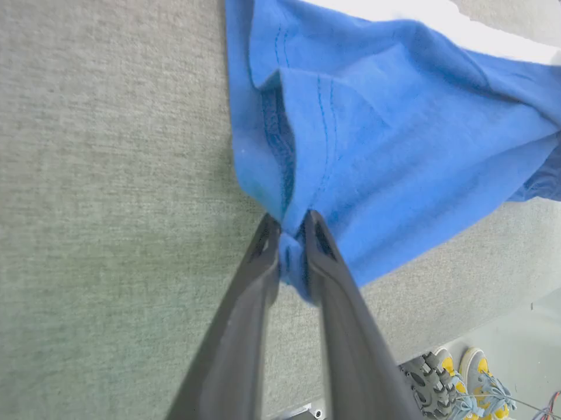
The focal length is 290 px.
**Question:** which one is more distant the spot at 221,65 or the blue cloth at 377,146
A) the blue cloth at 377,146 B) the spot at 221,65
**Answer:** A

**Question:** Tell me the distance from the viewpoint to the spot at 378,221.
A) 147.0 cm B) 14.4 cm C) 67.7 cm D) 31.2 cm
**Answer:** B

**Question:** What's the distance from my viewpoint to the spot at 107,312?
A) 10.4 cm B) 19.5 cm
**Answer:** A

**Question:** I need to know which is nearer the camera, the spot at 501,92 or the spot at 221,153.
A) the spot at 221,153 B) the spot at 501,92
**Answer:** A

